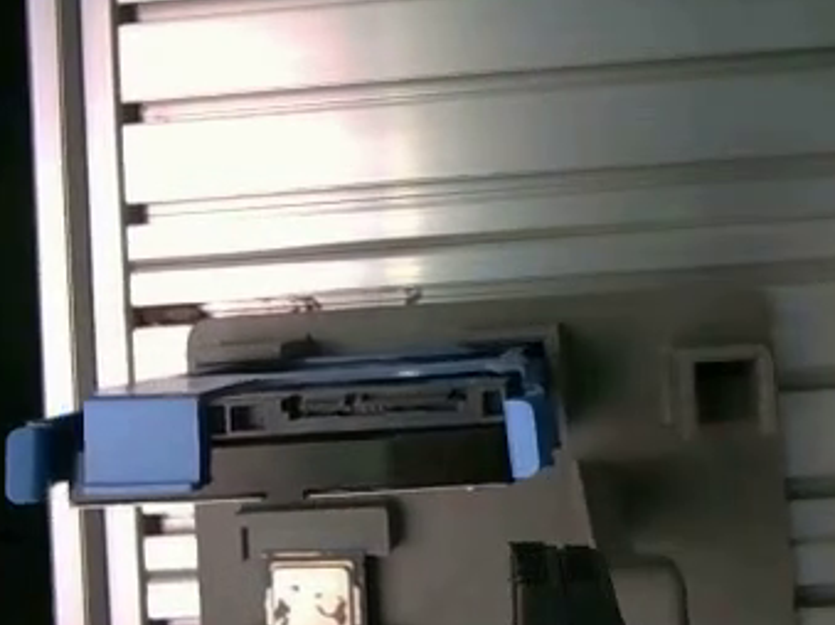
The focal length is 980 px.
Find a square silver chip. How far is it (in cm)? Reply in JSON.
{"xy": [314, 596], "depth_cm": 34.6}
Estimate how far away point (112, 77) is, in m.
0.382
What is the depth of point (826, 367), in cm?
36.2
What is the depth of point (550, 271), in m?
0.370
